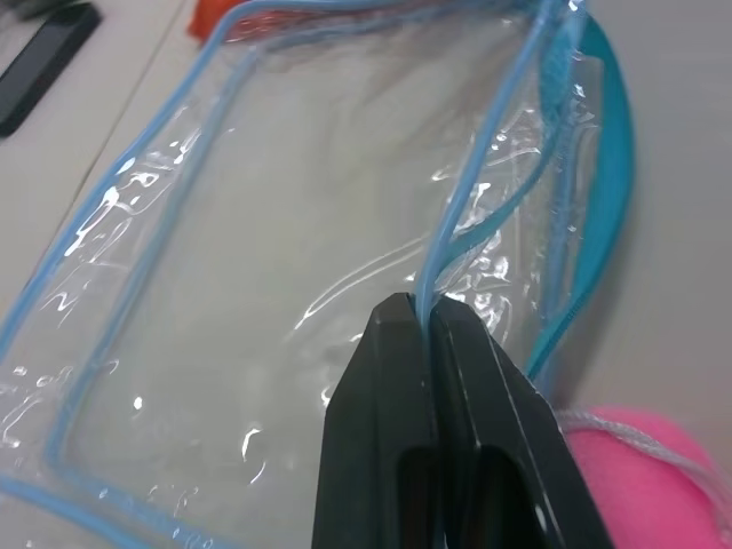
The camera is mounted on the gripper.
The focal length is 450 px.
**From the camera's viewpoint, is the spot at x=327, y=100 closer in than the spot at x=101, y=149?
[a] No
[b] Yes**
[b] Yes

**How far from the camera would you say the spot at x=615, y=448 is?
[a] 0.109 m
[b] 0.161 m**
[a] 0.109 m

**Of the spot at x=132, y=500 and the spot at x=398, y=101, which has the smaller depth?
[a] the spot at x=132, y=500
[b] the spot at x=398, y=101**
[a] the spot at x=132, y=500

